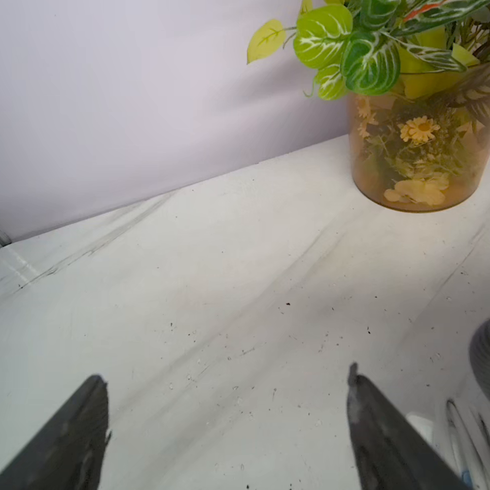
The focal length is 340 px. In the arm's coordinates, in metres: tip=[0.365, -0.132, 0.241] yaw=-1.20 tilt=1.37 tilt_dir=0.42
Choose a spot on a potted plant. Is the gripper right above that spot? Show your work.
Potted plant: pixel (426, 26)
Spot straight below the gripper: below the picture
Error right in the picture: about 0.126 m
Error up in the picture: about 0.176 m
Picture right, in the arm's axes = (cos(yaw), sin(yaw)) = (cos(-1.20), sin(-1.20)) = (0.362, -0.932)
Picture up, in the arm's axes = (-sin(yaw), cos(yaw)) = (0.932, 0.362)
Move = error right * picture right + error up * picture up = 0.126 * (0.362, -0.932) + 0.176 * (0.932, 0.362) = (0.210, -0.054) m
Goal = tip + move = (0.365, -0.132) + (0.210, -0.054) = (0.575, -0.186) m
Length of the move = sqrt(0.210^2 + (-0.054)^2) = 0.217 m
Lined up (within 0.02 m)? 0.217 >= 0.02, so no
